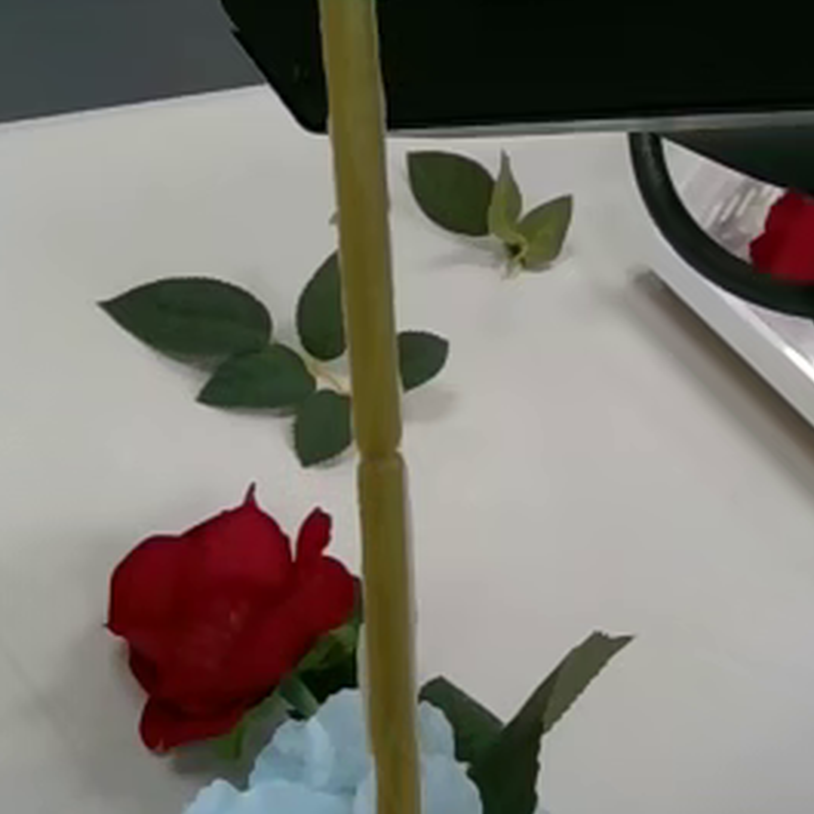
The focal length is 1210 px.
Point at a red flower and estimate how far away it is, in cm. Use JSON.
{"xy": [225, 615], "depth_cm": 38.6}
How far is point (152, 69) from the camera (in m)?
2.099
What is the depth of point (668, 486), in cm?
62.3
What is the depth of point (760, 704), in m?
0.540
